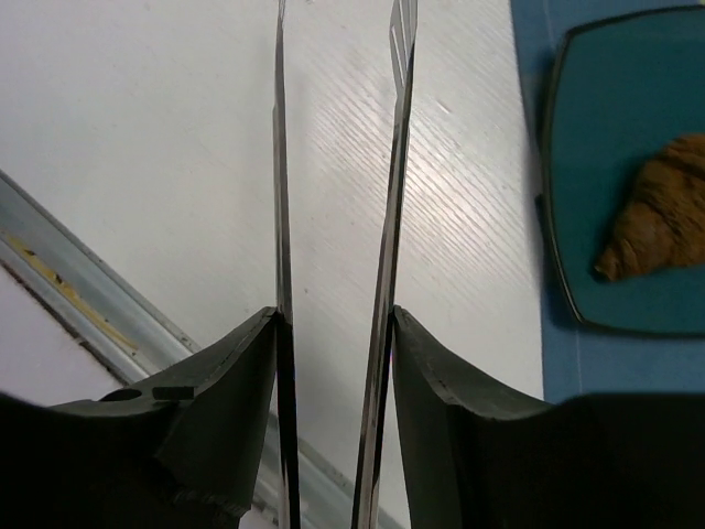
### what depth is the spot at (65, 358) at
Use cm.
26.1cm

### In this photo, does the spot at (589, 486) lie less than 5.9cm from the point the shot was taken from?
Yes

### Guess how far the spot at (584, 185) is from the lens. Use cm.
24.4cm

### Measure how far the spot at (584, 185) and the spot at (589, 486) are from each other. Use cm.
24.9cm

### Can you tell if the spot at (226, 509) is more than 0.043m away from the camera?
Yes

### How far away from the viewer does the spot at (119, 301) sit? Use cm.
26.4cm

